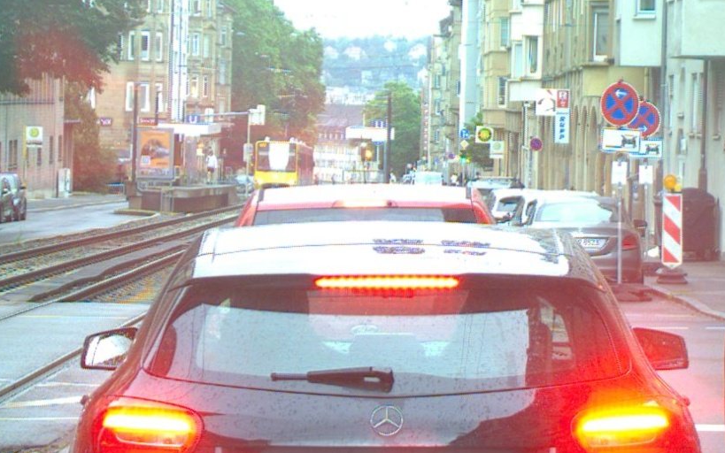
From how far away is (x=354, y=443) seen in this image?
7595 millimetres

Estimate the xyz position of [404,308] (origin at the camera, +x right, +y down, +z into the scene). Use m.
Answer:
(0.11, 0.21, 7.73)

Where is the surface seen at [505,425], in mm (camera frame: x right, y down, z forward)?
(357, 493, 7567)

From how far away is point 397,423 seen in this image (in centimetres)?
755

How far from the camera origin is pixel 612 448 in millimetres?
7535

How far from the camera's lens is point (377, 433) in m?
7.52

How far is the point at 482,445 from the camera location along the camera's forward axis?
24.8 feet

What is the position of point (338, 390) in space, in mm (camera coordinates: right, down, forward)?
(-61, 409, 7600)

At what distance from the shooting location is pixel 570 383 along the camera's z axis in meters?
7.58

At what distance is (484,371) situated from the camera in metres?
7.60

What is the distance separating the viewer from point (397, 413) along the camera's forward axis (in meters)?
7.56

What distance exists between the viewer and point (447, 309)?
7750mm
